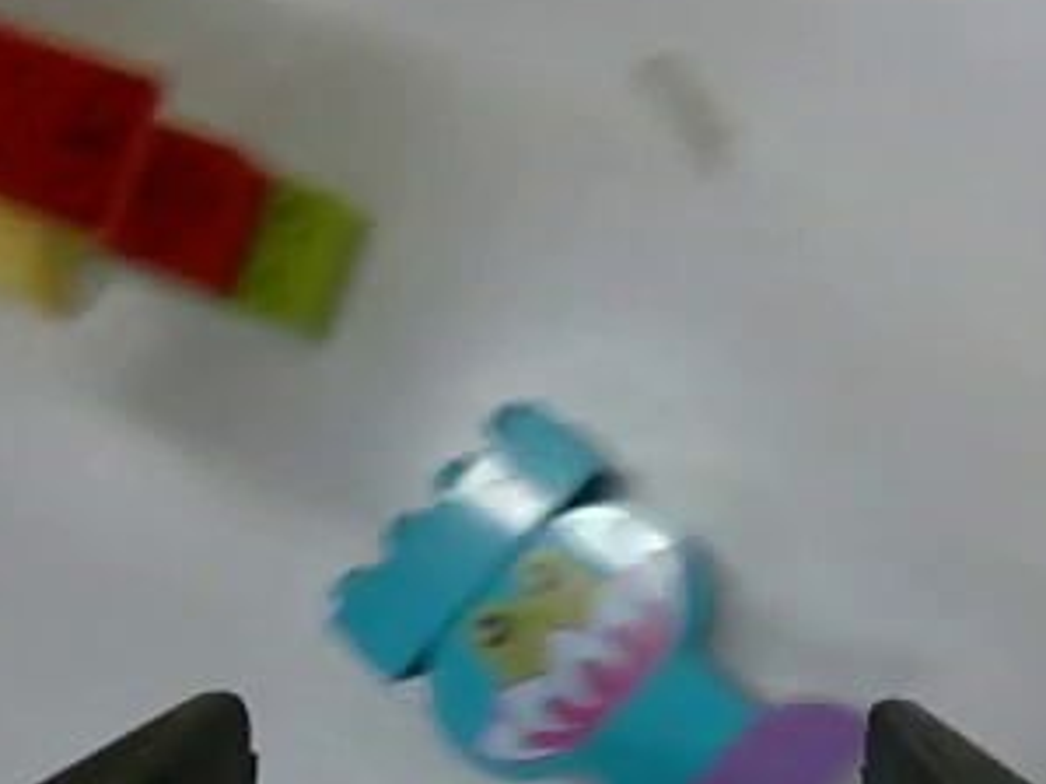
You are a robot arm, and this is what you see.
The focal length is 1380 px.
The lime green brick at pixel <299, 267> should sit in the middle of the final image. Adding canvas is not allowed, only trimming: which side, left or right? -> right
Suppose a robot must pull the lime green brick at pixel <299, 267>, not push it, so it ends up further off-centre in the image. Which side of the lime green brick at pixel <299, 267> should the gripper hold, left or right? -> left
